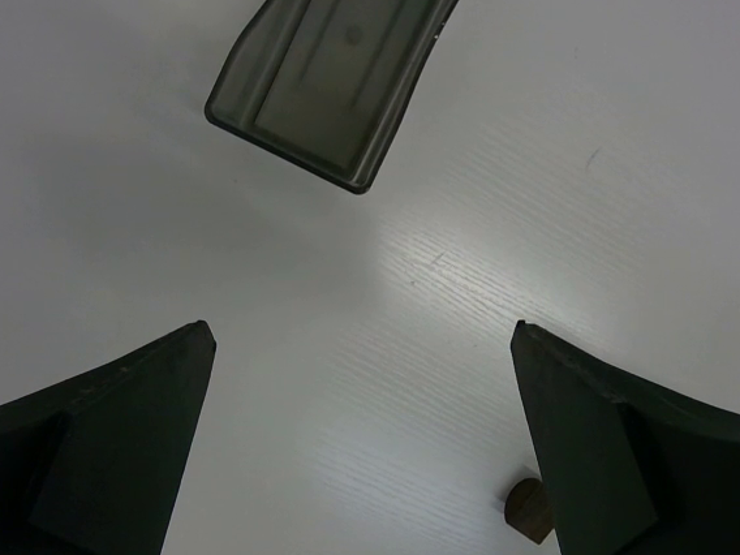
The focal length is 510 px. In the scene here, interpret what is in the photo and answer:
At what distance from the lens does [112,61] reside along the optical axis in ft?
0.888

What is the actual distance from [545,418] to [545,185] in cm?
21.3

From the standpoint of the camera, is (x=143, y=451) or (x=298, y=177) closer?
(x=143, y=451)

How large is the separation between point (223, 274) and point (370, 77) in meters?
0.139

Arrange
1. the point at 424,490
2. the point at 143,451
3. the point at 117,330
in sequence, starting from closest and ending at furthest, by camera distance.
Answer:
the point at 143,451 < the point at 117,330 < the point at 424,490

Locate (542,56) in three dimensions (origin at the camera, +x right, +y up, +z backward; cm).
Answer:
(10.1, 12.9, -29.2)

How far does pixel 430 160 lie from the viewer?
295mm

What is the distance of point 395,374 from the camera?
314 mm

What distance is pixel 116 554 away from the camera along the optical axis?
10.0cm

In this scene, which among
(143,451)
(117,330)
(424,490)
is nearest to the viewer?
(143,451)

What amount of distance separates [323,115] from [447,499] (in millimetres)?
252

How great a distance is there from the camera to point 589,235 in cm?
31.2

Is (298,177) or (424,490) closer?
(298,177)

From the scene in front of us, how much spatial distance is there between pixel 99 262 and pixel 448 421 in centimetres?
22.7

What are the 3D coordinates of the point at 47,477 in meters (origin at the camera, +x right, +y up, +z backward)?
(-0.050, -0.031, -0.080)

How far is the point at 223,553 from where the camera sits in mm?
323

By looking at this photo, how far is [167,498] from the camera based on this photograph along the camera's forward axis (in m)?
0.122

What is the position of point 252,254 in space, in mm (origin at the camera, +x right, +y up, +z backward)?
(-67, 13, -294)

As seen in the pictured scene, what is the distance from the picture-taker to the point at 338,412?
315 mm

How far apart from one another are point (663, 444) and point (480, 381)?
25.6 centimetres

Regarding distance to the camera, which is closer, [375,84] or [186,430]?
[186,430]

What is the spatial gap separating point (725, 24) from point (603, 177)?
11.7 centimetres

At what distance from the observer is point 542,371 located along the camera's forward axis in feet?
0.404
